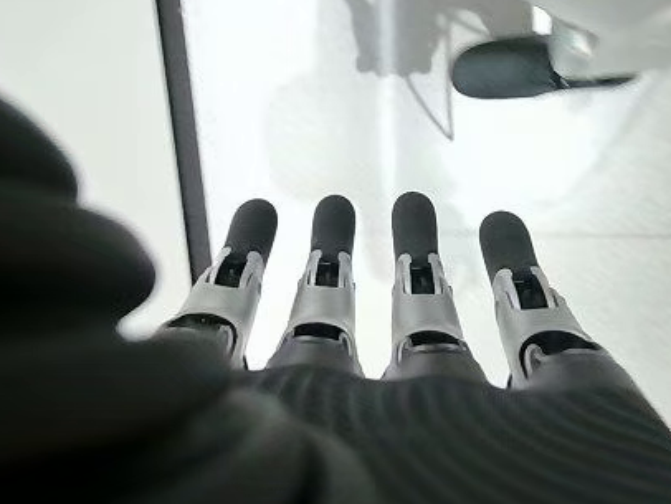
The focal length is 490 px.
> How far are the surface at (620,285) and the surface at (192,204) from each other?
20.2 inches
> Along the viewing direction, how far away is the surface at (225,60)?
22.6 inches
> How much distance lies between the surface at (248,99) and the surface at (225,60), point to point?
2.1 inches
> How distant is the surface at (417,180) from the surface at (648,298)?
11.6 inches
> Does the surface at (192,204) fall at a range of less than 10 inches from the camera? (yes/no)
No
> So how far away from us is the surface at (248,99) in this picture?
23.0 inches
